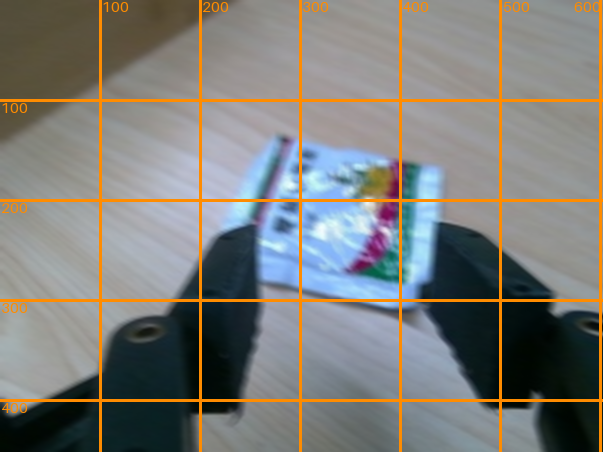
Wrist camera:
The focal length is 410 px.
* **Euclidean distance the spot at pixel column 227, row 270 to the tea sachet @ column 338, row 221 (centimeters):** 8.7
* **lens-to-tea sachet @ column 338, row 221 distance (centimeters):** 16.1
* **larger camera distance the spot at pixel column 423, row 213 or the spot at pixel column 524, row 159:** spot at pixel column 524, row 159
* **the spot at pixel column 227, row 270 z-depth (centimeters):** 7.9
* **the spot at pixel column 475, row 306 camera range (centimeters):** 7.8
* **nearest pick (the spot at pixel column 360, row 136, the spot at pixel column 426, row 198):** spot at pixel column 426, row 198
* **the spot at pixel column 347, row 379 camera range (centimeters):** 13.3
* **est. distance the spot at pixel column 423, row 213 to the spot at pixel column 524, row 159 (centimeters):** 7.1
